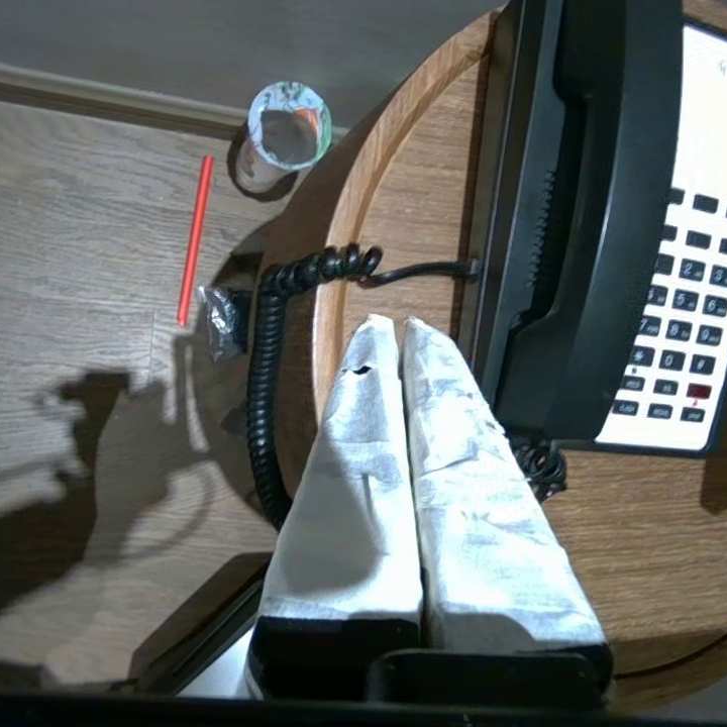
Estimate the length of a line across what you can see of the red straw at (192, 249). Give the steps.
Actual span ≈ 23.9 cm
Opposite edges: (180, 324), (209, 156)
Apparent span = √((209 - 180)² + (324 - 156)²) = 170 px
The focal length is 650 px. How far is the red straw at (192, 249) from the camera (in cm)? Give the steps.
Distance from the camera = focal length × actual span / apparent span = 650 × 23.9 / 170 = 91.4 cm
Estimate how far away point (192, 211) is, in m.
0.894
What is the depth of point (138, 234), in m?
0.871
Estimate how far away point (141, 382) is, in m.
0.872
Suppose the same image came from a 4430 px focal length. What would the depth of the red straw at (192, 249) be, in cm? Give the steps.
Distance from the camera = focal length × actual span / apparent span = 4430 × 23.9 / 170 = 622.8 cm
